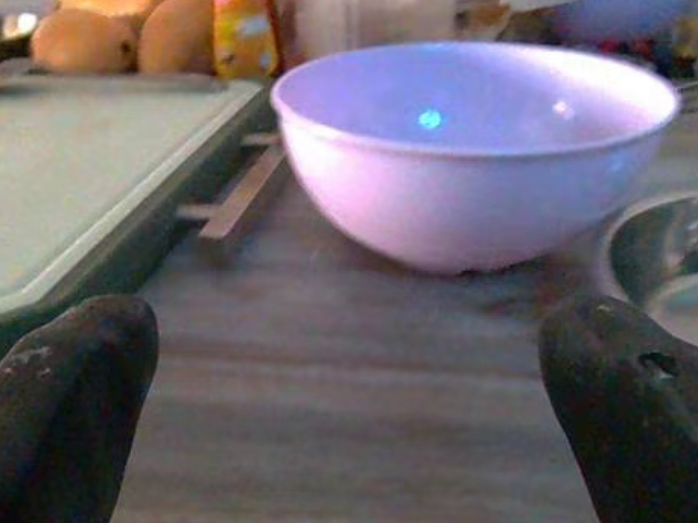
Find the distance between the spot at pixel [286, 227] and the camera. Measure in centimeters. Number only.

27.0

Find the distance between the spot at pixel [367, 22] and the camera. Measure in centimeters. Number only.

36.7

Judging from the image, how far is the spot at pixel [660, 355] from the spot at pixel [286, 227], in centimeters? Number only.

20.7

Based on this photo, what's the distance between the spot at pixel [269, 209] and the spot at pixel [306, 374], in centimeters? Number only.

11.4

